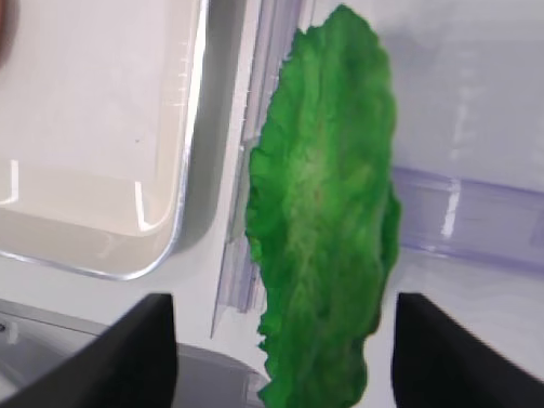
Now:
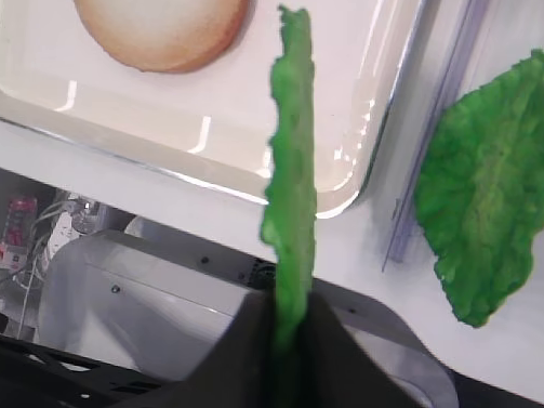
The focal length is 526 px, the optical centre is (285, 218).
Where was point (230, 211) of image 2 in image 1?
[40, 265]
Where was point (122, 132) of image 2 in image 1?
out of view
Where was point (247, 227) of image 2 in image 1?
[63, 283]
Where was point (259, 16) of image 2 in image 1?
[24, 22]
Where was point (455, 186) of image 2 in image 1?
[274, 228]
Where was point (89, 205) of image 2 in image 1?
out of view
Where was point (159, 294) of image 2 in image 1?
[50, 329]
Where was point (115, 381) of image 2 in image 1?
out of view
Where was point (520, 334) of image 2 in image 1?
hidden
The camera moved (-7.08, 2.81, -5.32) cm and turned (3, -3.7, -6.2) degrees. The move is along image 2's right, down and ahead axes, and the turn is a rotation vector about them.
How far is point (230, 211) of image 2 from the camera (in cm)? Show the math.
Same point in image 1: (40, 265)
Lens distortion: small
With the camera's turn undone = (40, 265) rotated by (-3, 3.7, 6.2) degrees = (74, 267)
Parallax in x = 74 - 230 = -156 px
Pixels from centre = 74 - 285 = -211 px
Depth = (focal length × move right - pixels from centre × move ahead) / parallax = (526 × (-7.08) - (-211) × (-5.32)) / (-156) = (-3724.08 - 1122.52) / (-156) = -4846.6 / (-156) = 31.1 cm
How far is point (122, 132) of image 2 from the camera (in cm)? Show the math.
Same point in image 1: out of view, so can't triangulate
Estimated depth ≈ 31.5 cm
